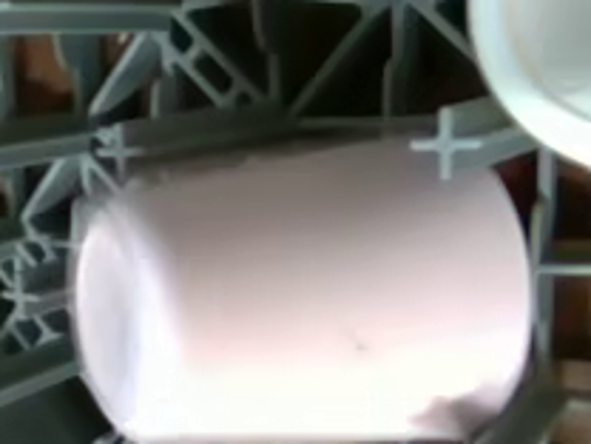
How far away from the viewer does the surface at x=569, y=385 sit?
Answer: 264 millimeters.
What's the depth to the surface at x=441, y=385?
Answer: 210 millimeters.
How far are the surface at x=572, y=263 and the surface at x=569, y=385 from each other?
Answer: 41 millimeters.
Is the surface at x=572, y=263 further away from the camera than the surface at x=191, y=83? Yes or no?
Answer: No.
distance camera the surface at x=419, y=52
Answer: 259 millimeters.
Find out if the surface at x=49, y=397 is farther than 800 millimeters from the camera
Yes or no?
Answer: No.
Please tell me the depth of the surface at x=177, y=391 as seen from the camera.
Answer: 184 millimeters.
